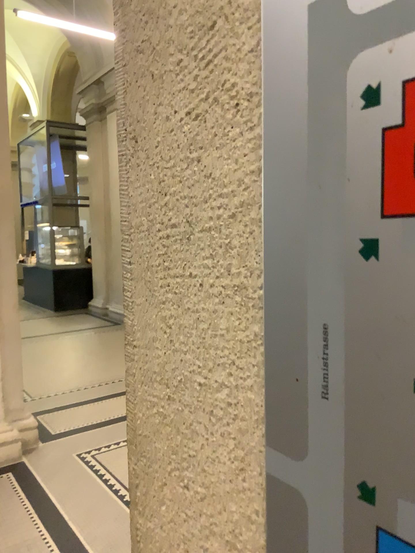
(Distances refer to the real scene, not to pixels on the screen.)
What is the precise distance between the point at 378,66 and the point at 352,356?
0.42ft

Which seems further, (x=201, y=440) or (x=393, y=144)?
(x=201, y=440)

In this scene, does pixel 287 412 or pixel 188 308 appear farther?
pixel 188 308

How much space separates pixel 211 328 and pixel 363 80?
19 cm

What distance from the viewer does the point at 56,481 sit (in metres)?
3.08

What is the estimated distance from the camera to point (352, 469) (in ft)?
0.72

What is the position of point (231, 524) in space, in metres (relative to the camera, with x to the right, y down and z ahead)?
(0.02, 0.18, 0.32)

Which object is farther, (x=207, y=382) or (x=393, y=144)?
(x=207, y=382)

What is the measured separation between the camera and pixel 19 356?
371 centimetres

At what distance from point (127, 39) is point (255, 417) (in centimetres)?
33

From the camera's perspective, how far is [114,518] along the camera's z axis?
2.65 meters

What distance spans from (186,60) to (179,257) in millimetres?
142

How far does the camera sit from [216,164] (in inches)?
12.2

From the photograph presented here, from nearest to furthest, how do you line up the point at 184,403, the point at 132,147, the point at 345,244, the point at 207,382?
1. the point at 345,244
2. the point at 207,382
3. the point at 184,403
4. the point at 132,147

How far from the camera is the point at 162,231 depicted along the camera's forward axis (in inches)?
14.6

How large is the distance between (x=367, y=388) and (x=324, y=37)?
0.54 ft

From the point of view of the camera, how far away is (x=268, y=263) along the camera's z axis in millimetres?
261

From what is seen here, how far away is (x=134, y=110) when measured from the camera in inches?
15.6

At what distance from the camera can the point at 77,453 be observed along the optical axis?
3.47 meters

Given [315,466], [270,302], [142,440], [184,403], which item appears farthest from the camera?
[142,440]

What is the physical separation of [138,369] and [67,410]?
4167 mm

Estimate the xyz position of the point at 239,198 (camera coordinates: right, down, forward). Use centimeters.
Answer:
(2, -5, 29)

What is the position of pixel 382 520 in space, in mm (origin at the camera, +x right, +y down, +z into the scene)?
(79, 113, 208)
